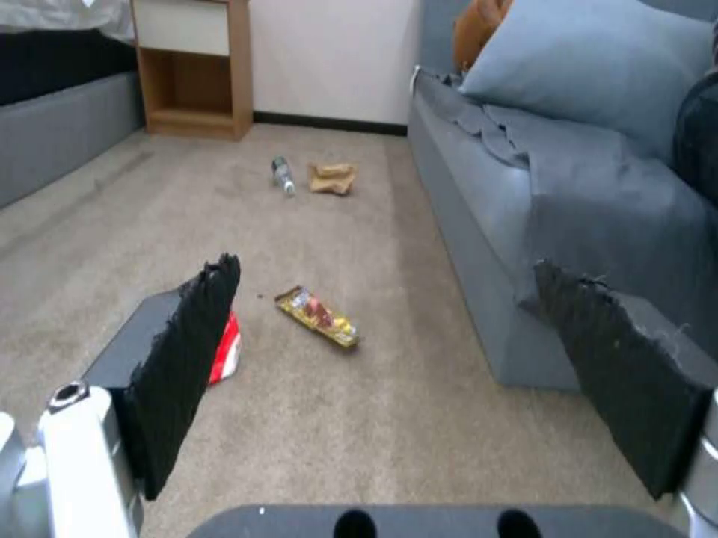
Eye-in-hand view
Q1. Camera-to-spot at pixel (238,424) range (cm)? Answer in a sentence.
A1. The depth of the spot at pixel (238,424) is 56.8 centimeters.

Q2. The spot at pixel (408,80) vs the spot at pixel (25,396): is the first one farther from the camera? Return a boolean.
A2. True

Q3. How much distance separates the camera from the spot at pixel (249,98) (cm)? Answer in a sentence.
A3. Measured from the camera, the spot at pixel (249,98) is 182.1 centimeters away.

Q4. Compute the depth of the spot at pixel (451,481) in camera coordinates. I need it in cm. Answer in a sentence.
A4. The depth of the spot at pixel (451,481) is 52.8 centimeters.

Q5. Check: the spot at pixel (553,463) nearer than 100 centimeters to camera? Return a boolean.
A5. True

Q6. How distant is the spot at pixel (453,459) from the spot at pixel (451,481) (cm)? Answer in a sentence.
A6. The direct distance between the spot at pixel (451,481) and the spot at pixel (453,459) works out to 3.2 centimeters.

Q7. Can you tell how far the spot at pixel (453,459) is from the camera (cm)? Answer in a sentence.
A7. The distance from the camera to the spot at pixel (453,459) is 55.5 centimeters.

